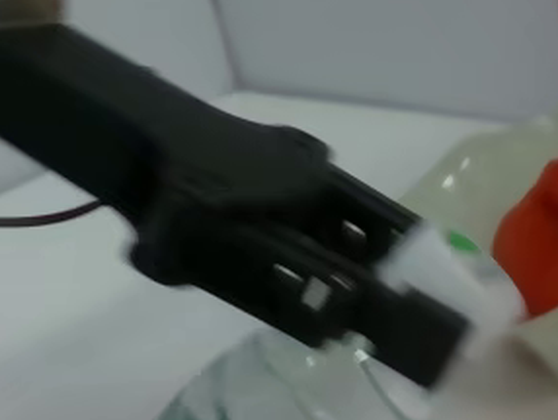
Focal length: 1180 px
From the viewpoint of this photo, pixel 543,16 is 0.68 meters away.
From the viewpoint of this photo, pixel 541,348 is 0.43 meters away.
From the viewpoint of this photo, pixel 242,254 is 0.30 meters away.
From the viewpoint of this photo, pixel 313,114 is 0.89 meters away.
From the viewpoint of this photo, pixel 121,295 is 0.67 meters away.
From the viewpoint of this photo, pixel 408,354 is 0.30 meters away.
A string stretched from pixel 313,114 to pixel 408,354 would measure 0.60 meters.
